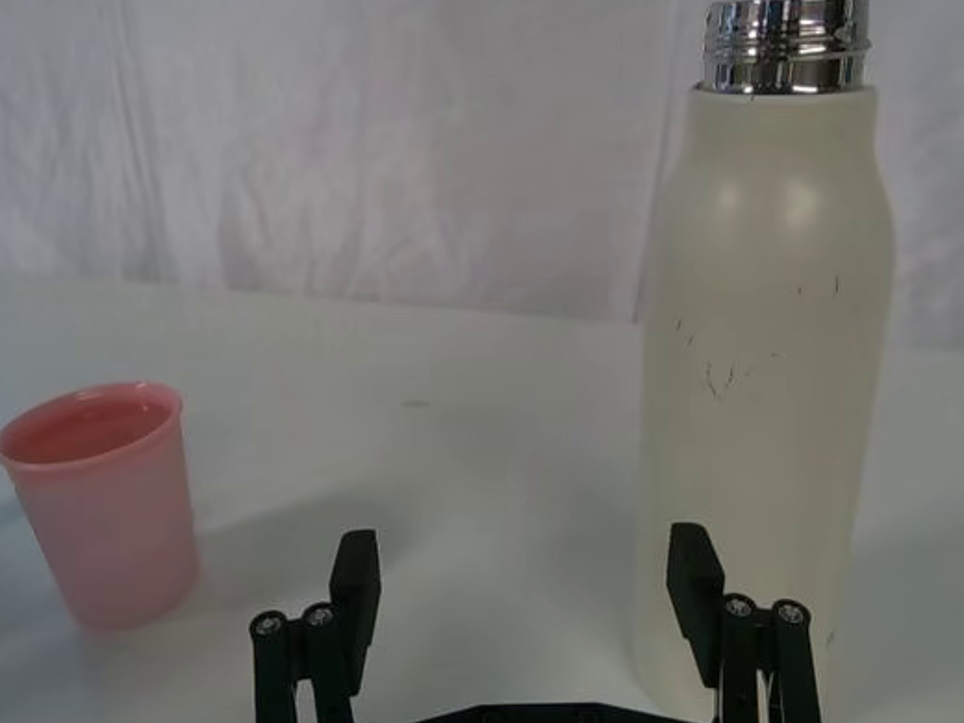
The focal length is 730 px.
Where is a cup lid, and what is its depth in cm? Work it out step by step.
Pixel: (788, 47)
Opposite edges: (707, 44), (868, 44)
Span in the image = 868 - 707 = 161 px
Actual span: about 4.0 cm
Distance = focal length * actual span / span in the image = 730 * 4.0 / 161 = 18.1 cm
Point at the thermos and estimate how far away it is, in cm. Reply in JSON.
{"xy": [766, 360], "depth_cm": 19.8}
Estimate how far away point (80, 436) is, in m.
0.305
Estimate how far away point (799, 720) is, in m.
0.127
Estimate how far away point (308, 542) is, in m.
0.340
